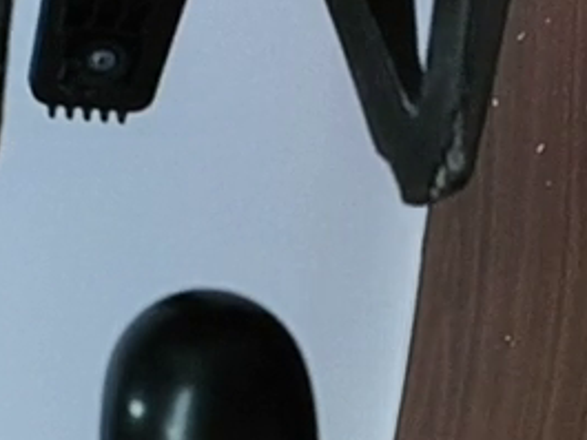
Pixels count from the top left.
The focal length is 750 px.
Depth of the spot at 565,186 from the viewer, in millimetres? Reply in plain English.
From the lens, the spot at 565,186 is about 479 millimetres away.
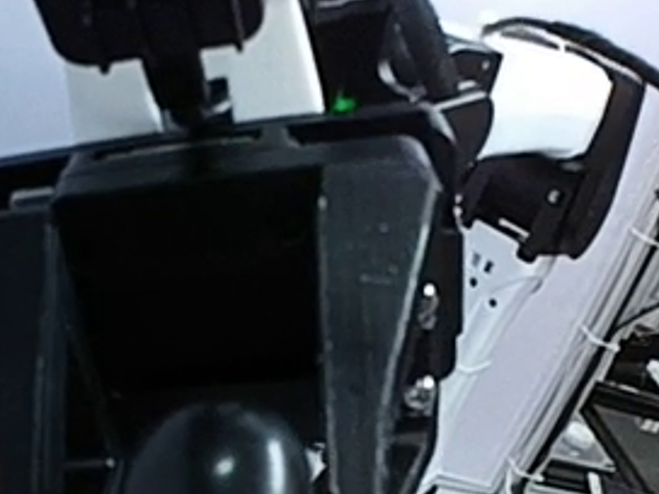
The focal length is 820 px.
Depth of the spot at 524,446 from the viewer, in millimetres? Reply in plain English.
From the lens, the spot at 524,446 is about 864 millimetres away.
